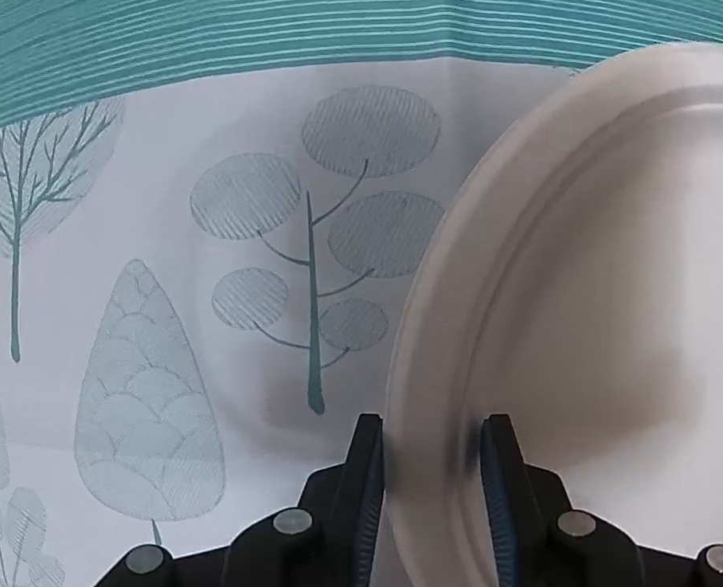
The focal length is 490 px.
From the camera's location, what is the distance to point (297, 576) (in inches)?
2.72

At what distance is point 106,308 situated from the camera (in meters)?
0.153

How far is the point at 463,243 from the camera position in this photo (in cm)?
11.1

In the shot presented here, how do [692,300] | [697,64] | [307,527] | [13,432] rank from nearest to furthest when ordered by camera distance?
1. [307,527]
2. [697,64]
3. [692,300]
4. [13,432]

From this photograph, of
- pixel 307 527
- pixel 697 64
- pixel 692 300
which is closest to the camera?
pixel 307 527

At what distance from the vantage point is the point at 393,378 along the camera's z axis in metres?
0.114

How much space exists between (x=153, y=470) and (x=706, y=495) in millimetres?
188

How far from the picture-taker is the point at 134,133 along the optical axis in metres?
0.160

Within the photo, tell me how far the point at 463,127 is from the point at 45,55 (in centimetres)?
18.7

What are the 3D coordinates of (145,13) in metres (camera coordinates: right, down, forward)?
(-0.094, -0.116, 0.167)

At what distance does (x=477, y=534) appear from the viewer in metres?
0.118

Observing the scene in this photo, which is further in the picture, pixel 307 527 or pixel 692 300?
pixel 692 300

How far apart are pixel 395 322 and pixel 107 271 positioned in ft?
0.332

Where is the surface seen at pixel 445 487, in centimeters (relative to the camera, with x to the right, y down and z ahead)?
(2.0, 4.8, 11.4)

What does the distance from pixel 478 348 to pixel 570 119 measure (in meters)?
0.062

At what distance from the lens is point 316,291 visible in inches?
5.90

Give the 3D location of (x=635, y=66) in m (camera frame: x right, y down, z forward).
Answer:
(0.068, -0.060, 0.102)

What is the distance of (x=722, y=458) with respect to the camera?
128 mm

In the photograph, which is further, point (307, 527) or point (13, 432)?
point (13, 432)

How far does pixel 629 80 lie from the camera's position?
0.103 m

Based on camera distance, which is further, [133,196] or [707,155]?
[133,196]

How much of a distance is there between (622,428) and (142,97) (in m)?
0.201

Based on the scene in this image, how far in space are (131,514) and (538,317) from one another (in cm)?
14.8
